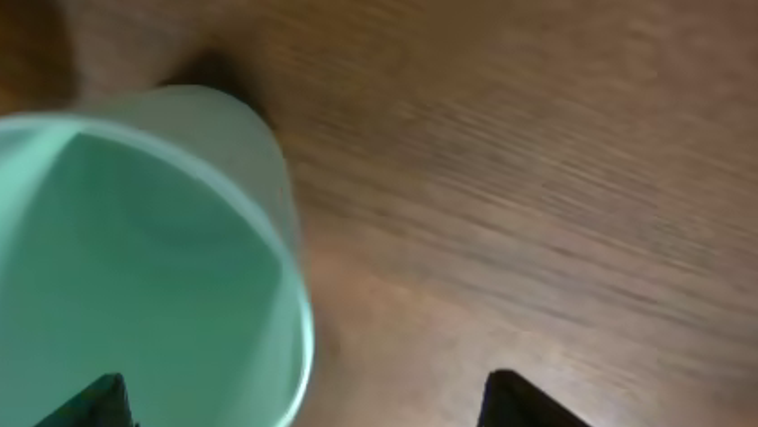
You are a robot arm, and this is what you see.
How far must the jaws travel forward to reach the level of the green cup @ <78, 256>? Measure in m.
0.066 m.
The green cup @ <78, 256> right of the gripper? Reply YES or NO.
NO.
